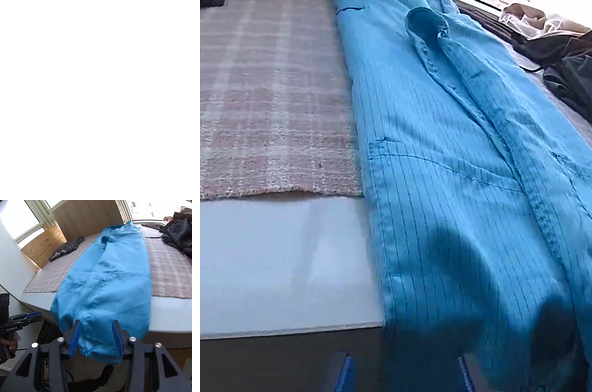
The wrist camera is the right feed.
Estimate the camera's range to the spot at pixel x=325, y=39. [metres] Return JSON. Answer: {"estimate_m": 0.367}
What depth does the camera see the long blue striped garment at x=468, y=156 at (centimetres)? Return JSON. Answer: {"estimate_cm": 25.7}
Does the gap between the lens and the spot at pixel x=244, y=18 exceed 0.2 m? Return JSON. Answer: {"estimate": true}
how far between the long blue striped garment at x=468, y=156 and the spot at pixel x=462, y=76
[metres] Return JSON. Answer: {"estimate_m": 0.135}
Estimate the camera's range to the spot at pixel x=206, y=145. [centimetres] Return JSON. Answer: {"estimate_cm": 20.0}
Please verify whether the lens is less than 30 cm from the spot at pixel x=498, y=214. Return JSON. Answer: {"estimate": true}
